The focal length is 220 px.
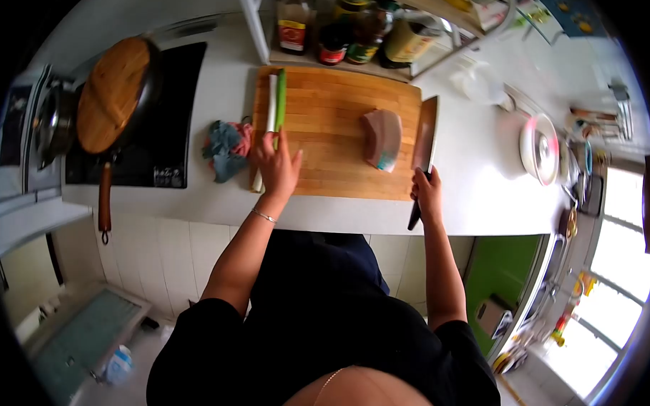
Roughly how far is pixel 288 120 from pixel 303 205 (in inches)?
8.26

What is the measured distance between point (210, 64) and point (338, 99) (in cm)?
37.3

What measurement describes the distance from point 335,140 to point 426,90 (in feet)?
1.17

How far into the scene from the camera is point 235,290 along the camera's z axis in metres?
0.31

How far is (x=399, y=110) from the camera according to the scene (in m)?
0.52

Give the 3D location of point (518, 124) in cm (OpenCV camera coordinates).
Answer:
(73.3, -30.1, 54.7)

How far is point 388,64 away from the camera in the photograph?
0.46 m

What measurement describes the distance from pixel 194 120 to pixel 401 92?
1.806ft

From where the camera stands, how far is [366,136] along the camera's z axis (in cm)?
51.2

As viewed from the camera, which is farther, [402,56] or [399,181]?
[399,181]

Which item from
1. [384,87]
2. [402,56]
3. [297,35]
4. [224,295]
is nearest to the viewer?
[224,295]

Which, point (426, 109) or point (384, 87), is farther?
point (384, 87)

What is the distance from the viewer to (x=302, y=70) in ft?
1.50

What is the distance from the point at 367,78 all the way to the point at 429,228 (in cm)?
39.1

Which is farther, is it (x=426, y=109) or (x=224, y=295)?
(x=426, y=109)

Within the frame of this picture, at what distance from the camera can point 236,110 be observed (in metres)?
0.49

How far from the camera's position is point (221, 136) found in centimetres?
45.3

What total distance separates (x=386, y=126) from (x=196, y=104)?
19.29 inches

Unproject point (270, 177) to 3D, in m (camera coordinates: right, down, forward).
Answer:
(-0.105, -0.049, 0.416)

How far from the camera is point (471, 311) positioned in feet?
3.76

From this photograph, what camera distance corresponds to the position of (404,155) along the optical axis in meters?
0.53

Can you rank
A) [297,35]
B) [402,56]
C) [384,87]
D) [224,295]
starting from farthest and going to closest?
[384,87]
[402,56]
[297,35]
[224,295]

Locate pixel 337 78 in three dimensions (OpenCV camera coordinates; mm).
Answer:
(30, -310, 484)
